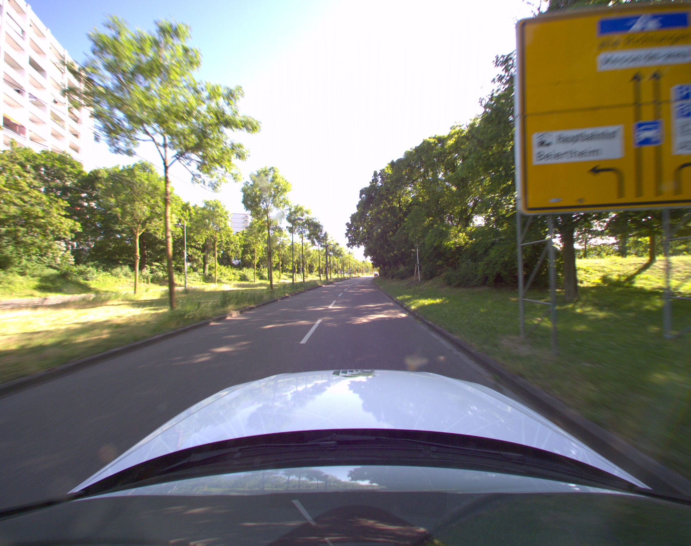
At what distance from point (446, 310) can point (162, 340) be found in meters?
7.69

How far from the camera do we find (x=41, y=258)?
22.8 metres

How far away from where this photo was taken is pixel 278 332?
6759 millimetres

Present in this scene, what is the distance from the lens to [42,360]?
4.08 meters

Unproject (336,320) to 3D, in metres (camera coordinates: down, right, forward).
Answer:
(1.59, -0.46, 8.48)

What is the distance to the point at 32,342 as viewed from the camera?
4.94m

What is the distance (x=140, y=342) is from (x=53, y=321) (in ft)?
19.7

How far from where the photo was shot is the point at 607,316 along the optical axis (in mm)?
6588

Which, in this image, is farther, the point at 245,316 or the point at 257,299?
the point at 257,299

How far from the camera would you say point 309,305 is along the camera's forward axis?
12846 millimetres

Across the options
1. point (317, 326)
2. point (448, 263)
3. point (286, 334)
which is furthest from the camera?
point (448, 263)

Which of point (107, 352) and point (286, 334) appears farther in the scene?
point (286, 334)

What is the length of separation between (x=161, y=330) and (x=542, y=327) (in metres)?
8.78

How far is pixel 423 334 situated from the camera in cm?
645

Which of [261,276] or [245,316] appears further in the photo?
[261,276]

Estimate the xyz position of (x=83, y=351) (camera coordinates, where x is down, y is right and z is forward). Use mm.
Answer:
(1435, -4838, 4685)

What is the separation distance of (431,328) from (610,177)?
15.0 ft

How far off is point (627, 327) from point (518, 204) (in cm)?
406

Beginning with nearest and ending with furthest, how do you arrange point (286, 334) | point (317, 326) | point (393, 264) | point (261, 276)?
point (286, 334)
point (317, 326)
point (393, 264)
point (261, 276)

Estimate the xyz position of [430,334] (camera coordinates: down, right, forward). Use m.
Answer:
(1.55, 2.00, 6.48)

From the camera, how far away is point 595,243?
4927cm

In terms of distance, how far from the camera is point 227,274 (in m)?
50.8

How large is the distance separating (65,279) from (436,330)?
31.8 metres
